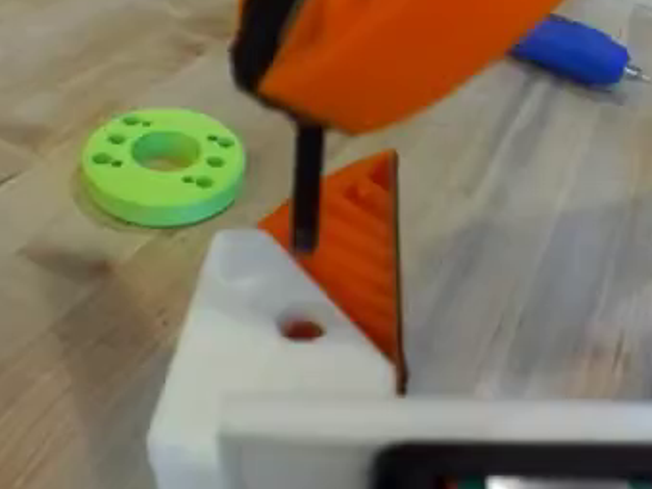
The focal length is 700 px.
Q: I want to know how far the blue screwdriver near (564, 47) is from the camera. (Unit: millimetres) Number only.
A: 591
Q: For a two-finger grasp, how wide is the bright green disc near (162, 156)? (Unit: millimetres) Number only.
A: 87
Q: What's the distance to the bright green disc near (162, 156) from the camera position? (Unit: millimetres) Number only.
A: 426
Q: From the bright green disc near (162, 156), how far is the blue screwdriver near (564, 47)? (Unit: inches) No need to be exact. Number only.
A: 13
